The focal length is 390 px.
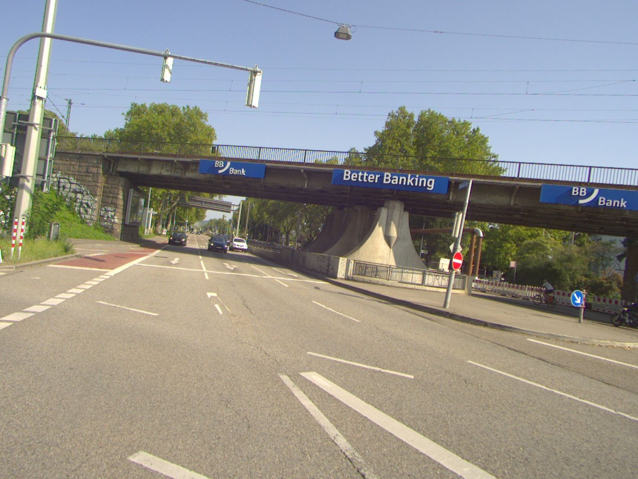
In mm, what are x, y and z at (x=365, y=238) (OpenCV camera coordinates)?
(3250, -79, 27713)

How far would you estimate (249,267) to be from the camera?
909 inches

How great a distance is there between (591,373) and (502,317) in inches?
218

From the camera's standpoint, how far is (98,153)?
29706 mm

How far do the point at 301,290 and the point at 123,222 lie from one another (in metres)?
22.3

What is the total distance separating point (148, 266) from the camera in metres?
15.9

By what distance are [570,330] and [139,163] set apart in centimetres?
2913

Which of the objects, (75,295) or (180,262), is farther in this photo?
(180,262)

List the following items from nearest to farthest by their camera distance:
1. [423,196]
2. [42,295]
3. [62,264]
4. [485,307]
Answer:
1. [42,295]
2. [62,264]
3. [485,307]
4. [423,196]

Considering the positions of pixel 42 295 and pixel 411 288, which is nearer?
pixel 42 295

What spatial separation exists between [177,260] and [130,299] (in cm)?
1413

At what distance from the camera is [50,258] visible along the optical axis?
12975 millimetres

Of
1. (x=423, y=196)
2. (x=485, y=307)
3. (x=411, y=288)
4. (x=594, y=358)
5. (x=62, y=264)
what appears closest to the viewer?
(x=594, y=358)

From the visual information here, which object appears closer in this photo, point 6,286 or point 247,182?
point 6,286

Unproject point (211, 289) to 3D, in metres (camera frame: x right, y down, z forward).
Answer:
(-3.14, 1.41, 11.35)

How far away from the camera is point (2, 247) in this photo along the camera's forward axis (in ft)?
36.9

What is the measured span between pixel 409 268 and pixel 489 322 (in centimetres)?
1280

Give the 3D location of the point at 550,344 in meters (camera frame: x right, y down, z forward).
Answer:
(5.68, 2.49, 9.77)

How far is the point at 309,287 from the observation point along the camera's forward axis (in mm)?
16054

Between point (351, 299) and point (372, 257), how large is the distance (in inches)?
376

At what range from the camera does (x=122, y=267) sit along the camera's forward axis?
14.0 meters

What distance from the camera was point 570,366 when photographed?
24.6 feet

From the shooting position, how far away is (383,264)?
19539 millimetres
